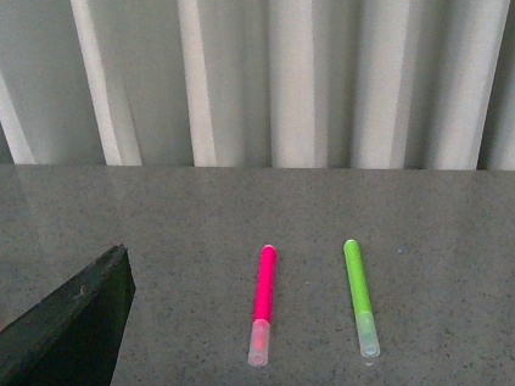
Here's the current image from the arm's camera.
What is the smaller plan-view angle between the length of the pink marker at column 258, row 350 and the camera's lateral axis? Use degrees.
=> Approx. 86 deg.
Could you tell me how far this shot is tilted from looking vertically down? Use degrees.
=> Approx. 57 deg.
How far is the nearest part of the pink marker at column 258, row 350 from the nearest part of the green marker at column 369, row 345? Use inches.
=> Approx. 2.7 inches.
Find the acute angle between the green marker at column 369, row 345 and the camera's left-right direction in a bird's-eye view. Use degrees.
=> Approx. 88 deg.
